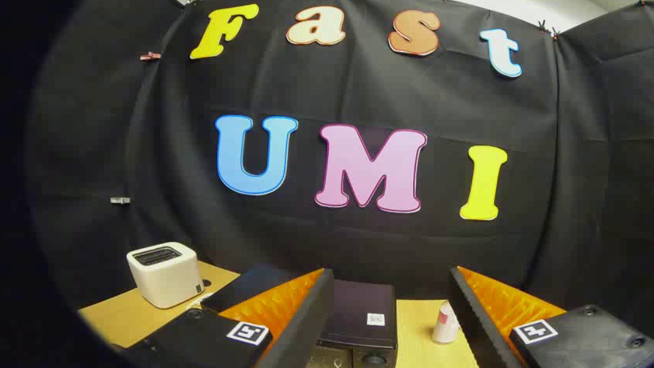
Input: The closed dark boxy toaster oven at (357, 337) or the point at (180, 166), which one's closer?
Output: The closed dark boxy toaster oven at (357, 337)
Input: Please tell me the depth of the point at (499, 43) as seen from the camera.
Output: 73.8 centimeters
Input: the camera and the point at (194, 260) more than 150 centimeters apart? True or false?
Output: False
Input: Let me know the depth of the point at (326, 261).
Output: 89.0 centimeters
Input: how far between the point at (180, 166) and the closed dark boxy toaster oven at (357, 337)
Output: 100.0 centimeters
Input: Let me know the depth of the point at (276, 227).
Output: 91.4 centimeters
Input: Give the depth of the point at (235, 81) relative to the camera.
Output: 92.4 centimeters
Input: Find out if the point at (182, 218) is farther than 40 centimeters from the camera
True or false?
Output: True
